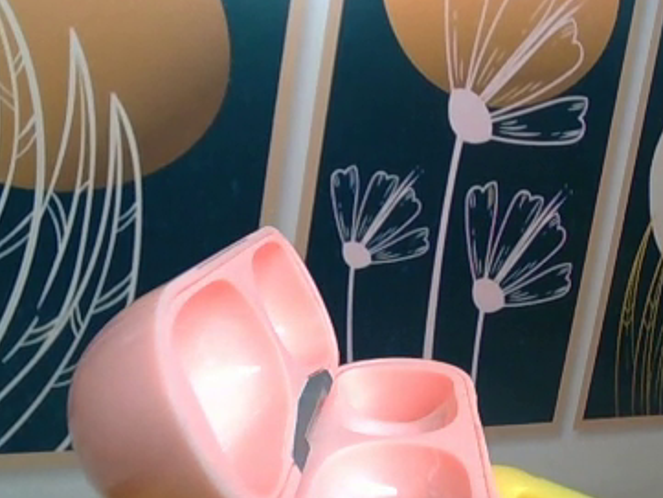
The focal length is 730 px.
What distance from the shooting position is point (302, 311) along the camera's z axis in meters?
0.103

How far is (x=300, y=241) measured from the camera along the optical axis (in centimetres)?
59.9

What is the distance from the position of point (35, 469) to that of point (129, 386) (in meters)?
0.552

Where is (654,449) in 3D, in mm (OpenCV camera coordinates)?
(381, 236, 833)

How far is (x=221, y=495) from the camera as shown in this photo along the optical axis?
0.201 feet

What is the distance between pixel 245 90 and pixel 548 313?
0.379 meters

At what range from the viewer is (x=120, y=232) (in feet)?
1.776

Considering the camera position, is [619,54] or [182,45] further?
[619,54]

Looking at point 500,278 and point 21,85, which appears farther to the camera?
point 500,278

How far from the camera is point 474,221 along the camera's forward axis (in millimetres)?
666

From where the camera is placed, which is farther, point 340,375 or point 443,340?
point 443,340

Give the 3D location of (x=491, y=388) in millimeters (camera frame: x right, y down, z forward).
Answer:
(159, 138, 712)

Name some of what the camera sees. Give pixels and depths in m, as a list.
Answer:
- open salmon case (346, 473): 0.076 m

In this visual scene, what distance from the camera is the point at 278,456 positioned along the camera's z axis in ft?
0.239

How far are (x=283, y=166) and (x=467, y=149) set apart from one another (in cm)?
17.4

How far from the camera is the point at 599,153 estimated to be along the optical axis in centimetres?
70.9

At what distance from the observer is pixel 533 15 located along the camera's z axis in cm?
64.5
